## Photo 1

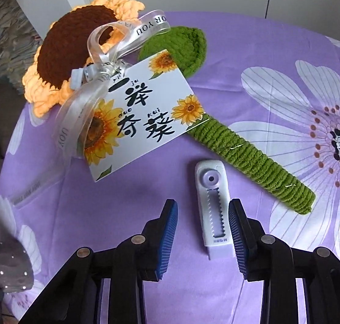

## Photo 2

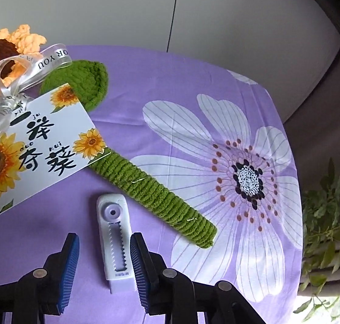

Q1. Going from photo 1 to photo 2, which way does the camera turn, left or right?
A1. Right.

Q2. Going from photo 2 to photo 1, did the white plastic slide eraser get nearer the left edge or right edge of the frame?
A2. Right edge.

